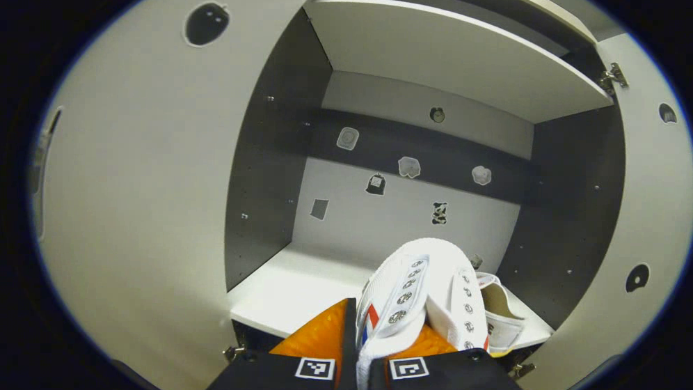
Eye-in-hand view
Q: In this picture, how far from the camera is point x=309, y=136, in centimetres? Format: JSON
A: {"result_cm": 42.0}
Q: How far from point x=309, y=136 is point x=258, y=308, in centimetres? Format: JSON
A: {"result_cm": 34.8}
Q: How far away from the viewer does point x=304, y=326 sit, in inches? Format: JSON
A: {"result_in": 3.7}
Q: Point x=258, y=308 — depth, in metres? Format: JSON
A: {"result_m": 0.220}
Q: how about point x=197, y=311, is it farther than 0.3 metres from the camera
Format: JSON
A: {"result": false}
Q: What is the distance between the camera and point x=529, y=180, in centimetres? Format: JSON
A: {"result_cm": 36.2}
